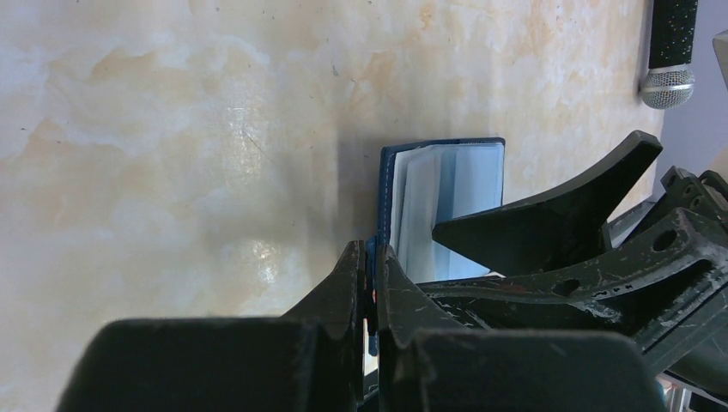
Query: Measure how far the spot at x=427, y=119 and the spot at x=503, y=395 are from each other. [inches] Round it. Leave out the unit.
Result: 8
Query: Can you tell how far the spot at x=503, y=395 is from the camera, in inches? Round it. Leave out the unit.
Result: 1
Query: which one is more distant the spot at x=386, y=236 or the spot at x=269, y=104
Result: spot at x=386, y=236
Query: Okay, the spot at x=427, y=119 versus the spot at x=154, y=222: which one's closer to the camera?
Result: spot at x=154, y=222
Query: Could you work out the distance between the spot at x=154, y=222 and the spot at x=482, y=113, in inches? Round it. Leave out the unit.
Result: 8
